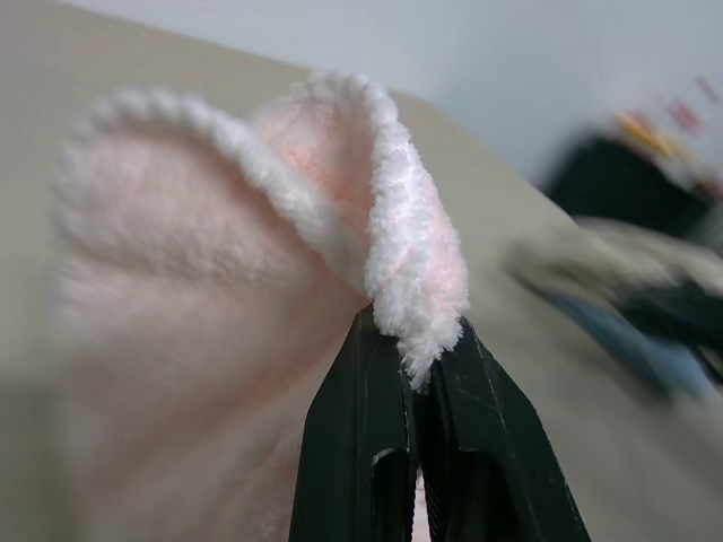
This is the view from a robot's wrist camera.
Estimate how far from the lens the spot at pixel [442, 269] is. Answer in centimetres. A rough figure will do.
8 centimetres

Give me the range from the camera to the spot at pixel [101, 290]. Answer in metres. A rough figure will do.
0.12 metres

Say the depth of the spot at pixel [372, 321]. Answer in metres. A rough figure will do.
0.07 metres

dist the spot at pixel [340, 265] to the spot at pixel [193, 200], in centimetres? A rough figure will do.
4 centimetres

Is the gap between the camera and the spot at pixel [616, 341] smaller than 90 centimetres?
Yes

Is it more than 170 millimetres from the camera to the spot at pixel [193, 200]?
No

